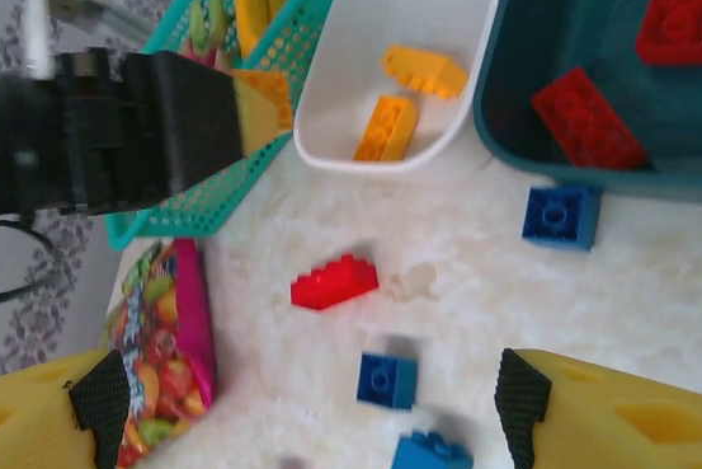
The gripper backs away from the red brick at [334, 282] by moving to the left.
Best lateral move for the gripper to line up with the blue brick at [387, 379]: right.
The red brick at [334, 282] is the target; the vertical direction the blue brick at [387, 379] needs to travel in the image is up.
